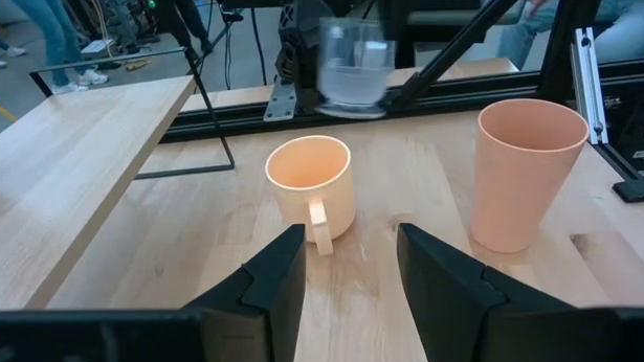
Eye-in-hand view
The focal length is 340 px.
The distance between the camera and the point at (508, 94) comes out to 50.9 cm.
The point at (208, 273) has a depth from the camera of 36.4 cm.
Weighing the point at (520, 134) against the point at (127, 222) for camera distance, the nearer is the point at (520, 134).
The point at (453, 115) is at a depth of 51.9 cm.
